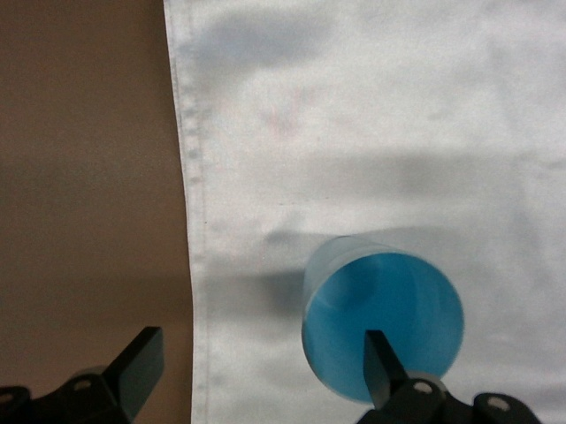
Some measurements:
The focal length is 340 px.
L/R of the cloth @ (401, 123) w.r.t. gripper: Right.
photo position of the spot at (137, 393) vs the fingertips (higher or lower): Lower.
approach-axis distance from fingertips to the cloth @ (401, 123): 2.9 in.
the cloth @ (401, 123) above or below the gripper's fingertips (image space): Above.
